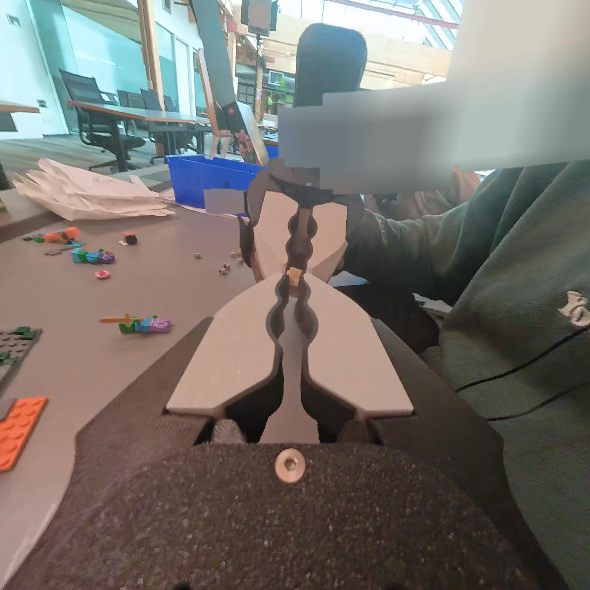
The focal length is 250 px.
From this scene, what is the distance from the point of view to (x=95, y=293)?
292mm

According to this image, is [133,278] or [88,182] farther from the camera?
[88,182]

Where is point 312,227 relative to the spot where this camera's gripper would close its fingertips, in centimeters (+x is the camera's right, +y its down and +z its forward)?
(1.4, -4.1, 3.9)

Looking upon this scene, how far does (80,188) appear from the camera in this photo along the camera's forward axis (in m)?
0.453

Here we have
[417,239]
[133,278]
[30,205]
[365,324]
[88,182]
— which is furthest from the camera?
[88,182]

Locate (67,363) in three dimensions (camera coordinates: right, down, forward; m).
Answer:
(-0.196, 0.059, 0.213)

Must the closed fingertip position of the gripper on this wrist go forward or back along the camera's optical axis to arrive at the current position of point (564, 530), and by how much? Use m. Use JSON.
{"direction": "back", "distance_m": 0.019}

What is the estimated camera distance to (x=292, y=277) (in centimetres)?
14.3

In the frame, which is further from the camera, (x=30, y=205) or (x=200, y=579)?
(x=30, y=205)

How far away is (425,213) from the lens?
901 mm

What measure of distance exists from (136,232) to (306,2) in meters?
6.962

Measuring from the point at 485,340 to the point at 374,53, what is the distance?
6.726 m

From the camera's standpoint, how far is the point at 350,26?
4.514m

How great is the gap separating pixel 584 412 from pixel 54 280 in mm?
486

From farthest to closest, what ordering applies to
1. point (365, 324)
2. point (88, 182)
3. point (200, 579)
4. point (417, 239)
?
1. point (88, 182)
2. point (417, 239)
3. point (365, 324)
4. point (200, 579)

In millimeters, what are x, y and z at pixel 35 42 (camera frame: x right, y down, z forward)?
(-4202, -4083, 4008)

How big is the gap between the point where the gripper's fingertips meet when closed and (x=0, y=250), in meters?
0.436

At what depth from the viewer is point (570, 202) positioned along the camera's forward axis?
0.654ft

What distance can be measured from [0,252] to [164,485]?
0.470 meters

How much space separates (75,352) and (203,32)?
41.42 inches

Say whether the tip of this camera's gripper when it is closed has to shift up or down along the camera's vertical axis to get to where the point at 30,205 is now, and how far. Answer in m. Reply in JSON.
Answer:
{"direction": "up", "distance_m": 0.159}

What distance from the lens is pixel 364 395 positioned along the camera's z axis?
0.067 metres

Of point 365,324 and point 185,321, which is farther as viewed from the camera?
point 185,321

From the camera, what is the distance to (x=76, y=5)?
401.6cm

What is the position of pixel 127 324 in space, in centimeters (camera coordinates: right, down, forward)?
(-16.3, 2.9, 24.1)

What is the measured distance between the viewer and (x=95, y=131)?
2.817m

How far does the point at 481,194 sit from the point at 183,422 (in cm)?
37.8
